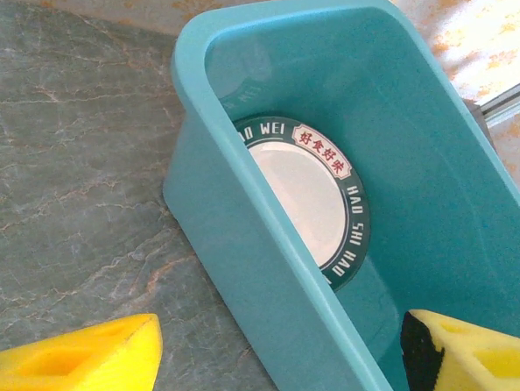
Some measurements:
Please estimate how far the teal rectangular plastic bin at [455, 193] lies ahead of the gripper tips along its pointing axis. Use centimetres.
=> 21.8 cm
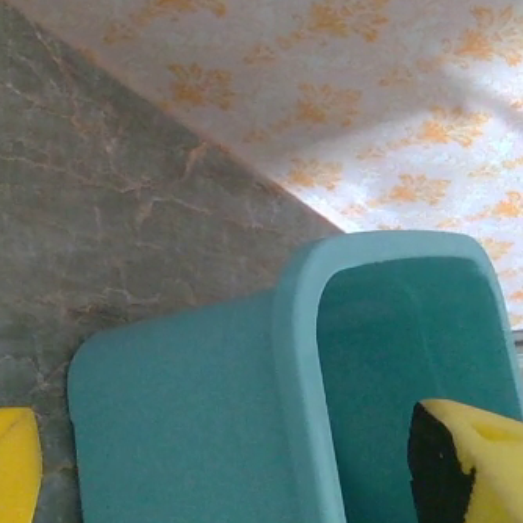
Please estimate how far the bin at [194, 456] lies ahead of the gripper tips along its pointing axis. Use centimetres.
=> 12.0 cm
